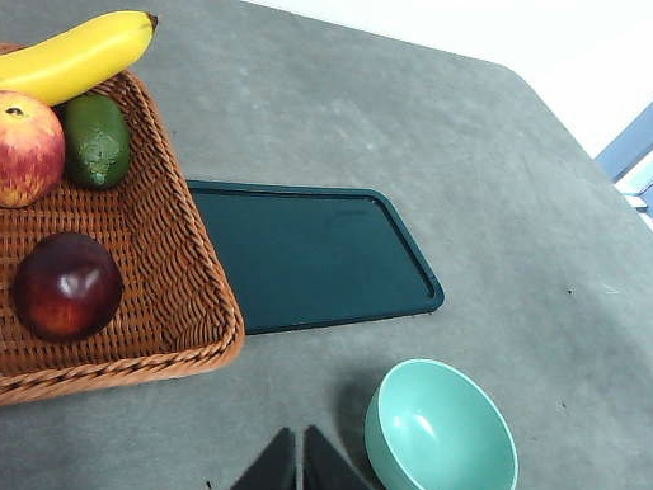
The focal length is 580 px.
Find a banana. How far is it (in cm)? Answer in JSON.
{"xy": [52, 70], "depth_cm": 41.6}
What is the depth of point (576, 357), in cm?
64.8
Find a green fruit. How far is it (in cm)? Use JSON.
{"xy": [97, 136], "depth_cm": 42.2}
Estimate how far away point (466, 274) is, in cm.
64.6
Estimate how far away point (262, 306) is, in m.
0.477
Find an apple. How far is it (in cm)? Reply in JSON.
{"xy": [9, 139], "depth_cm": 36.8}
